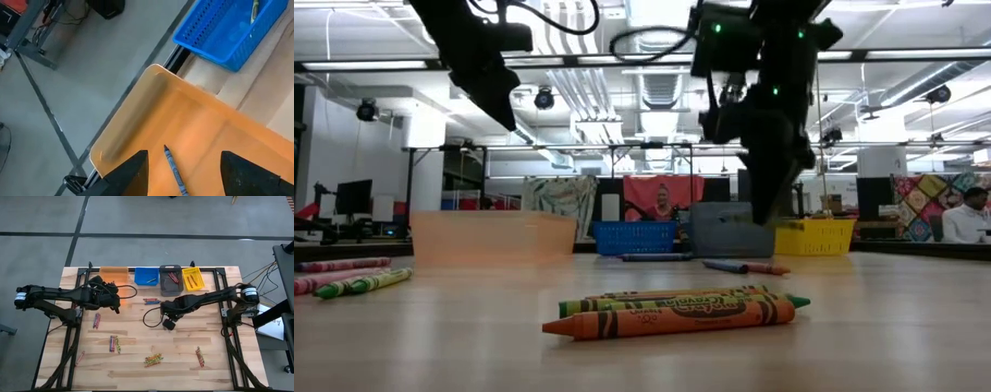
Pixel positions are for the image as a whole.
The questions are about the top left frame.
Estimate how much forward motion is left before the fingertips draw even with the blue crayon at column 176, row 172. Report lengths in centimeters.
17.8cm.
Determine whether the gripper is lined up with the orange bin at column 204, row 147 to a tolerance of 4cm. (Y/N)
N.
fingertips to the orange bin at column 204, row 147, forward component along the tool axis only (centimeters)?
18.7cm.
